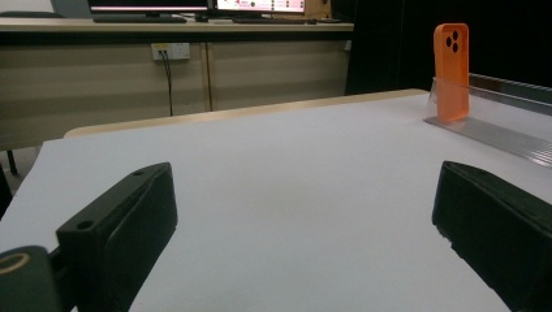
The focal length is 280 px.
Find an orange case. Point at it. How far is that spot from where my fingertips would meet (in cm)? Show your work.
Where the fingertips would meet: at (302, 172), depth ≈ 11.2 cm
Orange case: at (451, 35), depth ≈ 43.6 cm
Ahead = object depth - fingertip depth = 43.6 - 11.2 = 32.4 cm
Right of the fingertips ≈ 26.4 cm
Down from the fingertips ≈ -19.4 cm
Total distance = √(ahead² + right² + down²) = √(32.4² + 26.4² + (-19.4)²) = 46.1 cm
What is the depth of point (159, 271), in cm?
19.2
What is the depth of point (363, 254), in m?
0.211
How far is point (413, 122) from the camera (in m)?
0.462
